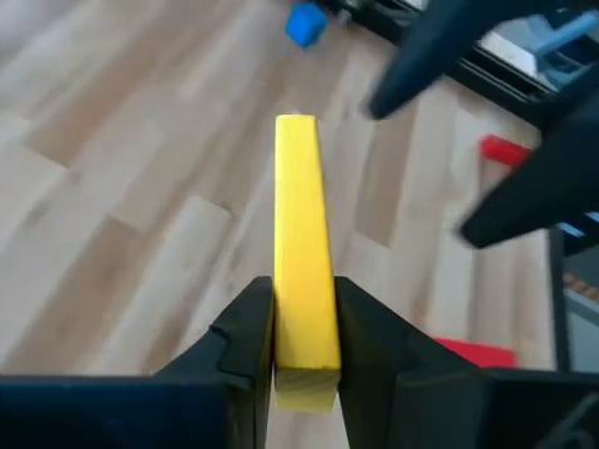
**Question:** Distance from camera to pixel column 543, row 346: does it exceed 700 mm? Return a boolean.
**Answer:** false

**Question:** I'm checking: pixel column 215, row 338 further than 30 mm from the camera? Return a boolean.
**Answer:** true

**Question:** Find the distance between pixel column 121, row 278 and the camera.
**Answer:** roughly 267 mm

